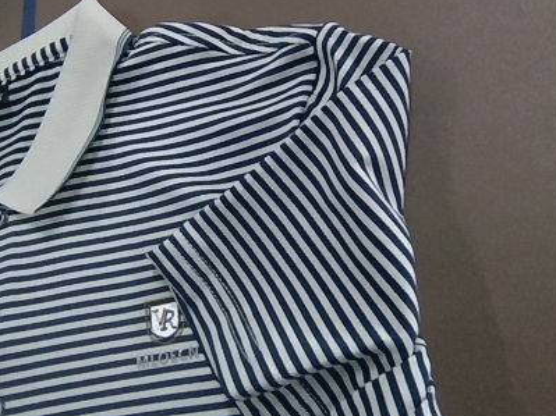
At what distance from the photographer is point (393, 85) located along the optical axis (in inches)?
11.14

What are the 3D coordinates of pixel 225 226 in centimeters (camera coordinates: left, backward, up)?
(2.5, -30.2, -0.8)

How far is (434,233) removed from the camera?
274 mm

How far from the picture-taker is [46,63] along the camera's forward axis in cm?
37.0

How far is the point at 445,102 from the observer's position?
0.288 meters

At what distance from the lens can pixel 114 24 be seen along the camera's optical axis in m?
0.357

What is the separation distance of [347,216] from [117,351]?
129mm

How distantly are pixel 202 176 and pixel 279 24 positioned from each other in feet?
0.292

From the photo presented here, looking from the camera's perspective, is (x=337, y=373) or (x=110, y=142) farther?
(x=110, y=142)

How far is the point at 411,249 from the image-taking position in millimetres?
255

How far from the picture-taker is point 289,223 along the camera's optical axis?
0.949 feet

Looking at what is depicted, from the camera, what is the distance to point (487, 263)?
26.2cm

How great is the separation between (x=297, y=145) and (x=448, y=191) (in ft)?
0.230

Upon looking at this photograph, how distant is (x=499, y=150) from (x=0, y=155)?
275 mm

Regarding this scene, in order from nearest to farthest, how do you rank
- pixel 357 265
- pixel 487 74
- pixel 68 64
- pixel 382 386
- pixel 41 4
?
pixel 382 386 → pixel 357 265 → pixel 487 74 → pixel 68 64 → pixel 41 4

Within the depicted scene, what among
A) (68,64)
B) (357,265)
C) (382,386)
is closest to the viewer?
(382,386)

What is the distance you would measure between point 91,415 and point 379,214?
0.164m

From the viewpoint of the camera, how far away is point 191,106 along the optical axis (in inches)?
13.15

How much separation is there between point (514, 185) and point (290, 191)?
3.80 inches

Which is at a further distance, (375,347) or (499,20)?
(499,20)

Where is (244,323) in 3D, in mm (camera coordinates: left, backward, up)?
(14, -280, -50)

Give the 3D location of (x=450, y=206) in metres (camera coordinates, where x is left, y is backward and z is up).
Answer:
(-0.074, -0.274, 0.001)

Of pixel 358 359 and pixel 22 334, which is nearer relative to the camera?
pixel 358 359
